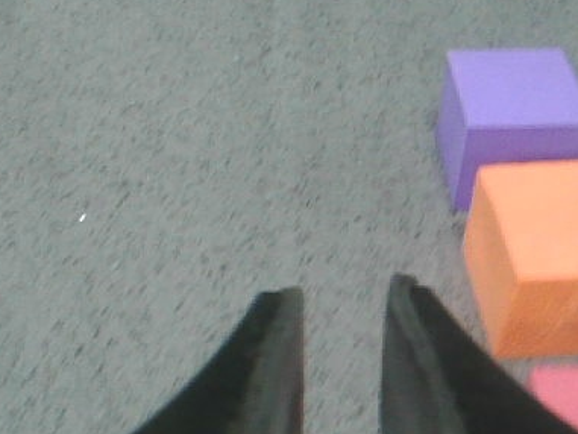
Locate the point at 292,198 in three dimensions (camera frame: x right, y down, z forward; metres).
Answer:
(0.002, -0.010, 0.393)

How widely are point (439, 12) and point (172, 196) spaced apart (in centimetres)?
23.7

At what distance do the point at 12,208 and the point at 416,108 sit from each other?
0.751 feet

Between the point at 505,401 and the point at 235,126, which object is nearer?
the point at 505,401

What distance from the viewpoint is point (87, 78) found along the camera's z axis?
0.467 metres

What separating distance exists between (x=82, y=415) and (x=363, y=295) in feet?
0.425

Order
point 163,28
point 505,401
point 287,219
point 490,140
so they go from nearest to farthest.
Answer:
point 505,401 < point 490,140 < point 287,219 < point 163,28

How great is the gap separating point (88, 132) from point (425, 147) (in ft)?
0.630

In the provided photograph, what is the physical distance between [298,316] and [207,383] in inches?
1.04

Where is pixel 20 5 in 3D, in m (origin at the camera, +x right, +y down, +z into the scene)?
(-0.186, -0.147, 0.525)

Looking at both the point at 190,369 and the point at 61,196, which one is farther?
the point at 61,196

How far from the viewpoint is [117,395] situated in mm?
322

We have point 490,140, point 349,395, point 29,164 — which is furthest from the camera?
point 29,164

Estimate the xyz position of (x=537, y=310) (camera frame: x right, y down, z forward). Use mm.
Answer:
(99, 37, 294)

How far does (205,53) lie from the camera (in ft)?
1.578

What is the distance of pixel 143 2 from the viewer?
52.4cm

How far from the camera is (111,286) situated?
36.0cm

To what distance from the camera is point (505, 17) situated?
0.498 metres

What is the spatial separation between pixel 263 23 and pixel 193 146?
0.419 feet

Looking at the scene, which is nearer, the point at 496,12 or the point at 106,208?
the point at 106,208

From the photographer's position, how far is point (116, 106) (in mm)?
447

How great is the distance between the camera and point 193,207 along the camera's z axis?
391 mm

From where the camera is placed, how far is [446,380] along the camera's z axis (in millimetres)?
86
